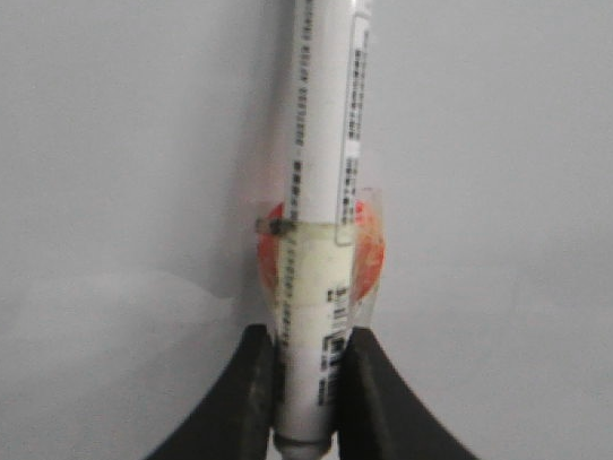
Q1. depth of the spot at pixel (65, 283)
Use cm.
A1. 12.9

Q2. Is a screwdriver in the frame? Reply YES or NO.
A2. NO.

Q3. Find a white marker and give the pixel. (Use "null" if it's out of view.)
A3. (321, 178)

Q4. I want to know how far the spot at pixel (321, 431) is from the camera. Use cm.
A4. 10.5

